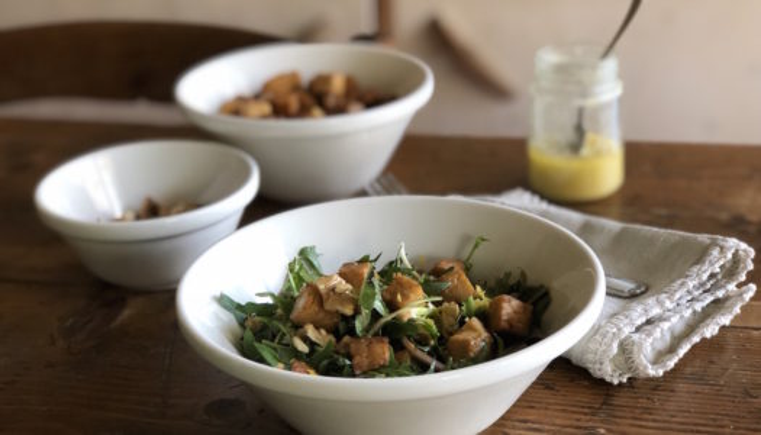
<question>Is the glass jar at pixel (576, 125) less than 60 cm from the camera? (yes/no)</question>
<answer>no</answer>
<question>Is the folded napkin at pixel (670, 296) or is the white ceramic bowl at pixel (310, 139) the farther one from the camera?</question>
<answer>white ceramic bowl</answer>
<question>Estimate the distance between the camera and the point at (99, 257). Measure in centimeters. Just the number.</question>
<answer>85.3</answer>
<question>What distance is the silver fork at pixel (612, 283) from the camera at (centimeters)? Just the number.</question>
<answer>79.9</answer>
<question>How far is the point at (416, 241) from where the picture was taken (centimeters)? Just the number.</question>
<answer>80.5</answer>
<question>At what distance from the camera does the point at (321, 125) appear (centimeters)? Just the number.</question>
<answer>91.2</answer>
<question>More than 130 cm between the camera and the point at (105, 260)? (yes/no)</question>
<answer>no</answer>
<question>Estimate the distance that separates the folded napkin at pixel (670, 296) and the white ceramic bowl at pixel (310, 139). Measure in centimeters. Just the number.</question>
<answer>26.4</answer>
